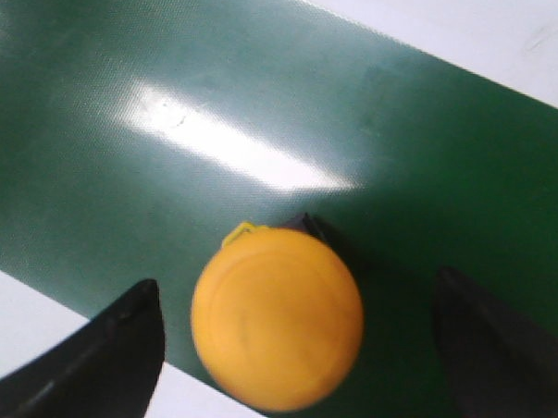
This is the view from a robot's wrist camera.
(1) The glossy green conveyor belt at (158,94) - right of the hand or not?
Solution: No
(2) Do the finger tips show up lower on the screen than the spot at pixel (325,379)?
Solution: No
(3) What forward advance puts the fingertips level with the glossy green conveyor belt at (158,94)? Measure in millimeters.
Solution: Approximately 81mm
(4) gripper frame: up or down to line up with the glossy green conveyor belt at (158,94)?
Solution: Up
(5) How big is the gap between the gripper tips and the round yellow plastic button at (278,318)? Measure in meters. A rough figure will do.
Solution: Approximately 0.02m
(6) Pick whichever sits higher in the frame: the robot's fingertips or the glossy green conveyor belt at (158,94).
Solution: The glossy green conveyor belt at (158,94)
